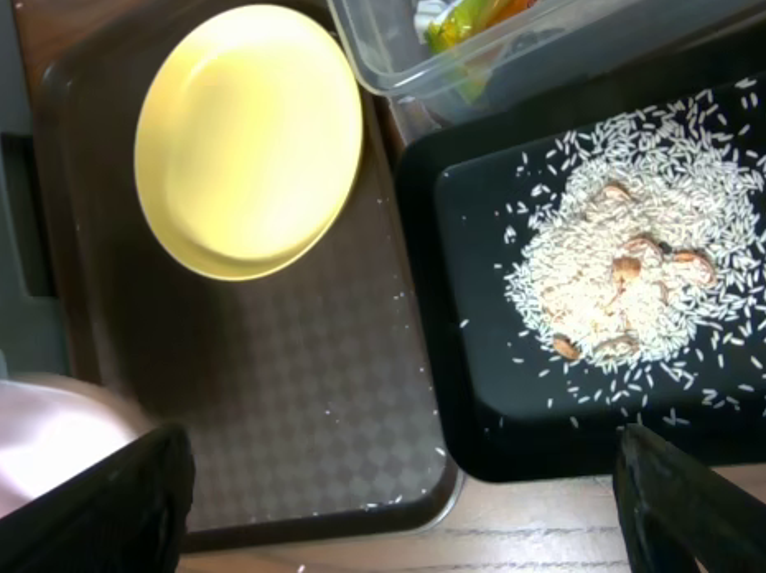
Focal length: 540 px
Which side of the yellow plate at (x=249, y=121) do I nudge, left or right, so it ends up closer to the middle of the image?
left
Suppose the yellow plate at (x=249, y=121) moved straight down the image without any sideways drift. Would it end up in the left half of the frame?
yes
